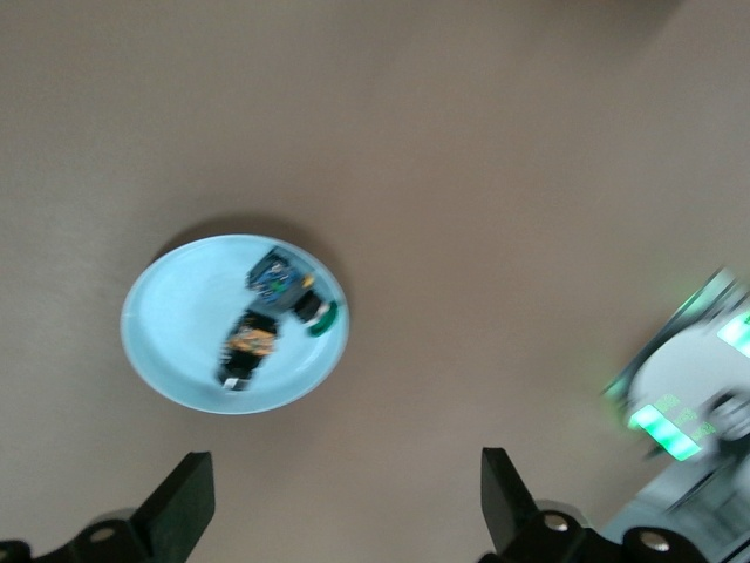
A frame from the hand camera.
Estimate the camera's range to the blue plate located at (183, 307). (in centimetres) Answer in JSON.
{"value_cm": 38.9}
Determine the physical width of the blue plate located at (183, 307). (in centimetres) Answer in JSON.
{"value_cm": 18.7}
